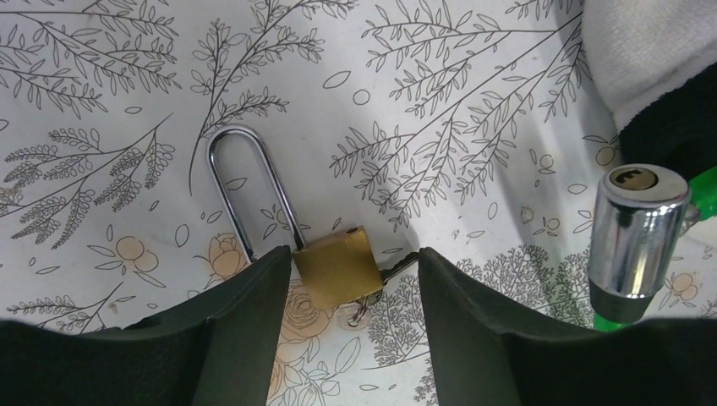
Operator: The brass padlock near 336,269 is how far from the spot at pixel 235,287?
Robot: 5.0 centimeters
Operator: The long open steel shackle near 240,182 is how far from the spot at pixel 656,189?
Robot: 13.6 centimeters
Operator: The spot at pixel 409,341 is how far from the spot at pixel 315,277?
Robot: 5.8 centimeters
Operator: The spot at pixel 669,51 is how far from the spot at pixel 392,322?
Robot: 14.1 centimeters
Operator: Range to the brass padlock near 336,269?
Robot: 14.2 centimeters
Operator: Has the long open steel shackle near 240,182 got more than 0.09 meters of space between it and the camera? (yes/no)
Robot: Yes
